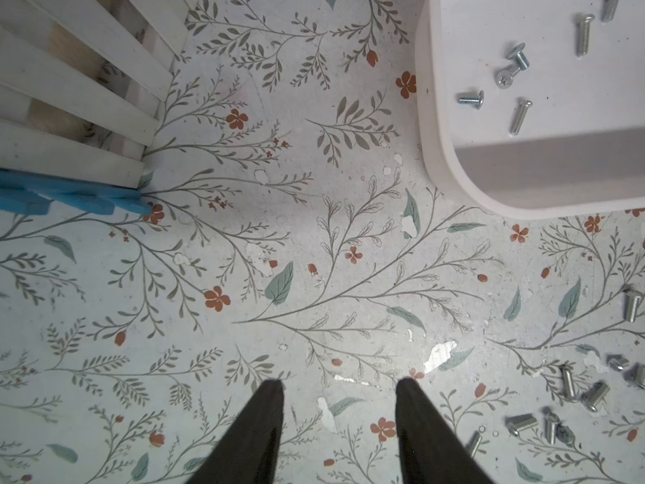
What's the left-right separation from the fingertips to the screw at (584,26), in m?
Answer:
Right: 0.167 m.
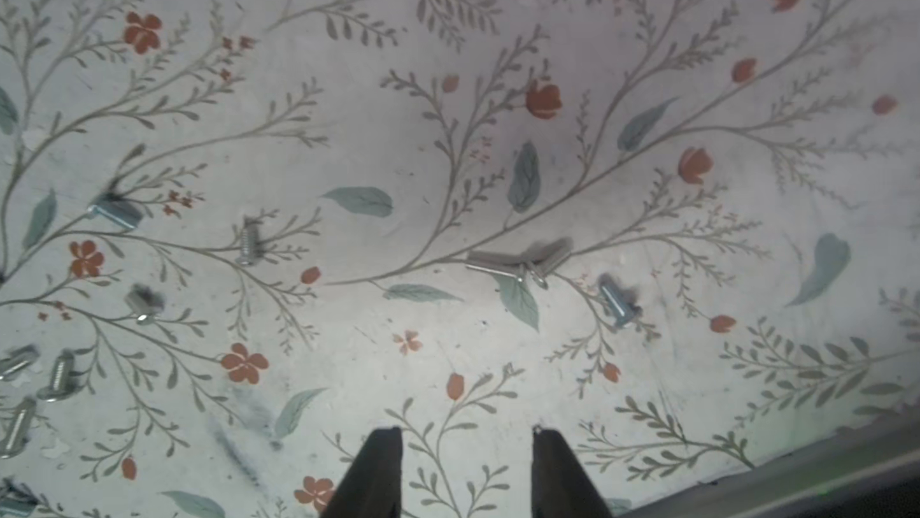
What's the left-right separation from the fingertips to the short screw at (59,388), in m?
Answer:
Left: 0.171 m.
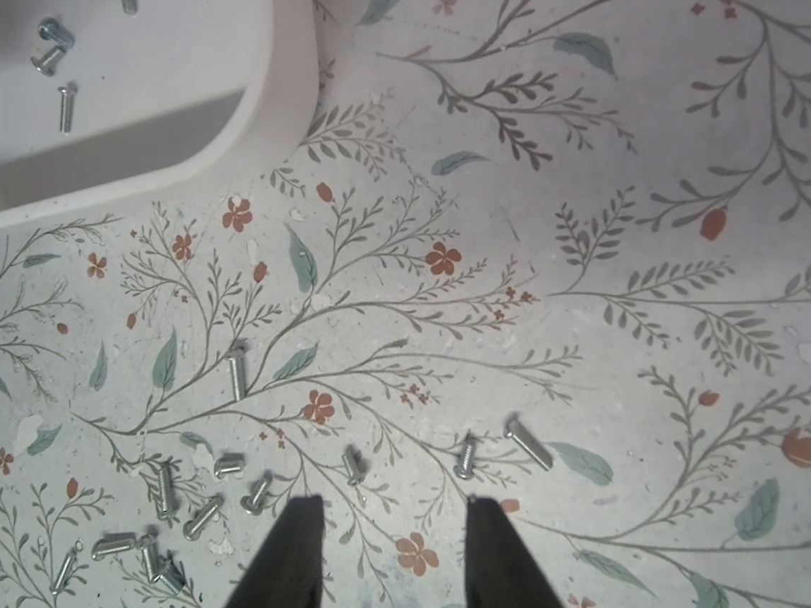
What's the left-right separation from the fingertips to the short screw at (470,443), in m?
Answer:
Right: 0.032 m.
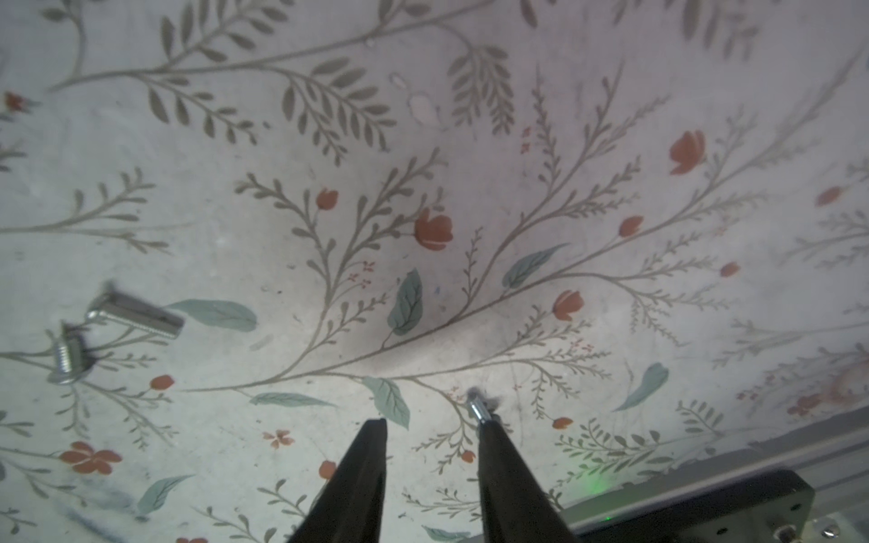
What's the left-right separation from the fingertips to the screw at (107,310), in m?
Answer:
Left: 0.096 m.
